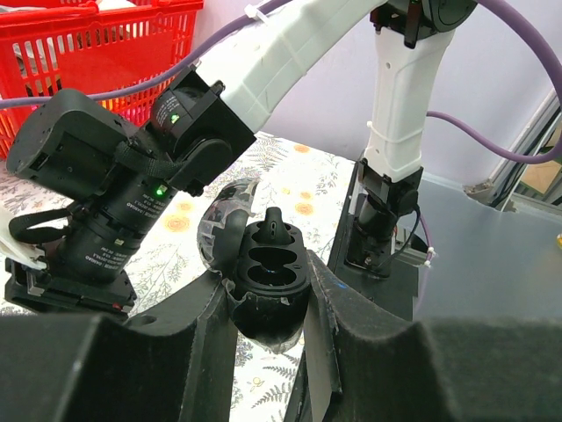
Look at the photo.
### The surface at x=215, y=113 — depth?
approx. 10.2 inches

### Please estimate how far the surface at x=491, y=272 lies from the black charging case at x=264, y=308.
approx. 23.9 inches

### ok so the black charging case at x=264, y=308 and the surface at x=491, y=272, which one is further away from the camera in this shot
the surface at x=491, y=272

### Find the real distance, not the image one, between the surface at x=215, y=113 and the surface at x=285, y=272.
approx. 7.1 inches

